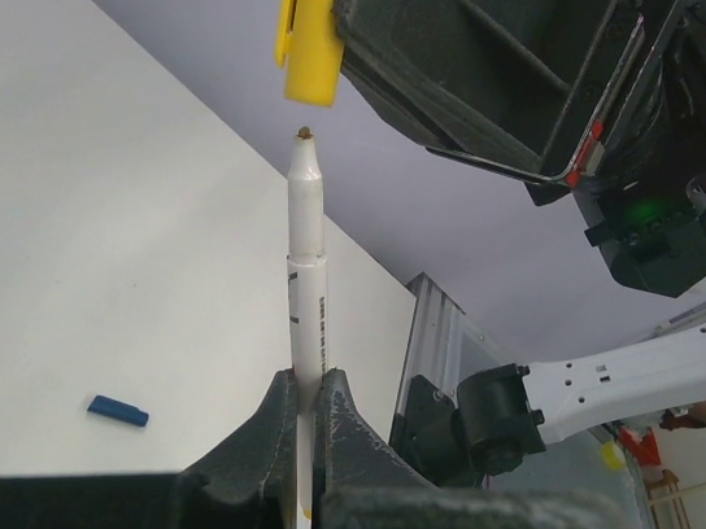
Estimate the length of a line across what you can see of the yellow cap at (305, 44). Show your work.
Actual size ≈ 1.4 cm
Endpoints: (275, 44), (341, 44)
Size in the image = 341 − 275 = 66 px
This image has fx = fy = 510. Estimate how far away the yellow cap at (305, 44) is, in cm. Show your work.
Depth = focal length × actual size / size in the image = 510 × 1.4 / 66 = 10.8 cm
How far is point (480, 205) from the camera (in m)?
0.681
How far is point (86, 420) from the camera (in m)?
0.347
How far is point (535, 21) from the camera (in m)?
0.138
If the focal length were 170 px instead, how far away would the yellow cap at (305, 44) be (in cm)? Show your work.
Depth = focal length × actual size / size in the image = 170 × 1.4 / 66 = 3.6 cm
